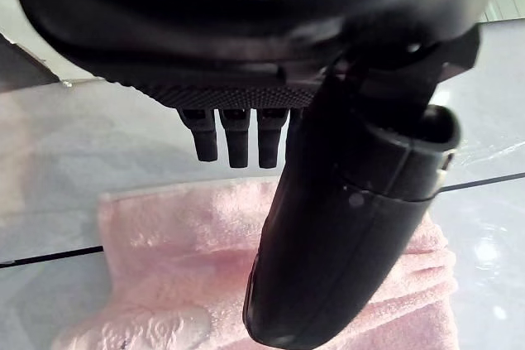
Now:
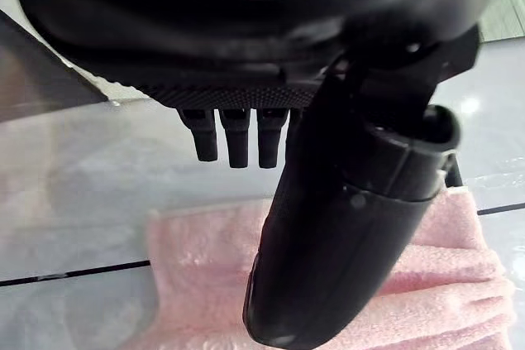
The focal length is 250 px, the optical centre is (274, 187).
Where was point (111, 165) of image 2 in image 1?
[63, 145]
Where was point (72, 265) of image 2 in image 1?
[21, 252]
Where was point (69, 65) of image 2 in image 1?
[13, 36]
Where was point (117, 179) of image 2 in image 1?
[70, 160]
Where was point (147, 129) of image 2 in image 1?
[103, 107]
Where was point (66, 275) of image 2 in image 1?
[14, 263]
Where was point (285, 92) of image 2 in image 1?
on the gripper
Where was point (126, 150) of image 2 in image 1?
[80, 129]
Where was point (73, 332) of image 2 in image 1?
[24, 323]
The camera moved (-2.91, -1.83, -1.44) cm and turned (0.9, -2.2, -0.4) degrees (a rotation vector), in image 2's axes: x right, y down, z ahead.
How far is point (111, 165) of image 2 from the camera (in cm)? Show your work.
Same point in image 1: (63, 145)
Lens distortion: small
With the camera's turn undone = (63, 145) rotated by (-0.9, 2.2, 0.4) degrees = (80, 149)
Disparity in x = 80 − 111 = -31 px
Pixels from centre = 80 − 274 = -194 px
Depth = (focal length × move right − pixels from centre × move ahead) ÷ disparity = (250 × (-2.91) − (-194) × (-1.44)) ÷ (-31) = (-727.5 − 279.36) ÷ (-31) = -1006.86 ÷ (-31) = 32.5 cm
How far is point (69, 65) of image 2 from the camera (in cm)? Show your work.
Same point in image 1: (13, 36)
Lens distortion: too large to triangulate
Depth by eye ≈ 27.3 cm
